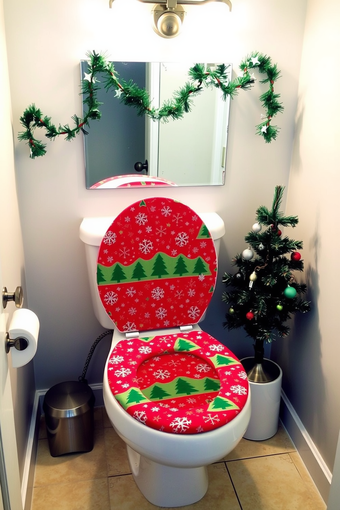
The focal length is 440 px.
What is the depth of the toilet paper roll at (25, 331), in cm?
93.5
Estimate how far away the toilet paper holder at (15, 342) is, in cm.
91.6
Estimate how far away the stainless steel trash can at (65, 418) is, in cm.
160.4
